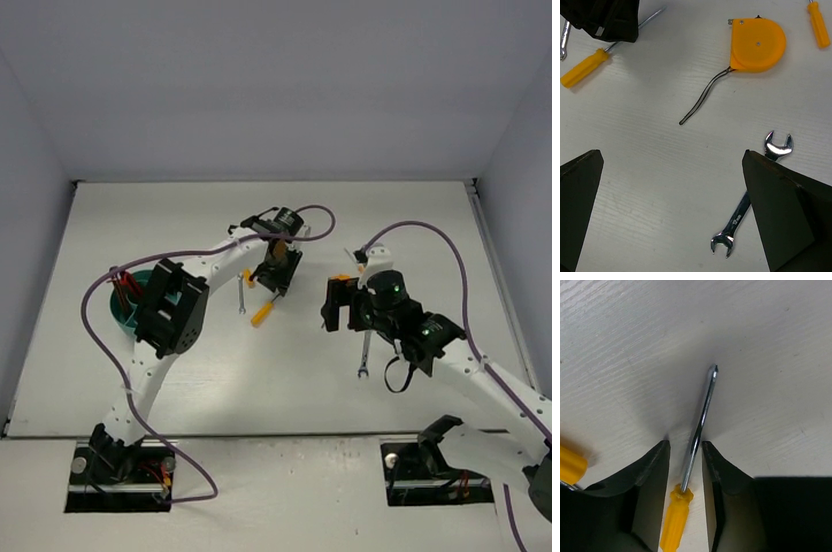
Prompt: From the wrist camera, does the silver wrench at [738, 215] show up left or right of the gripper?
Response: right

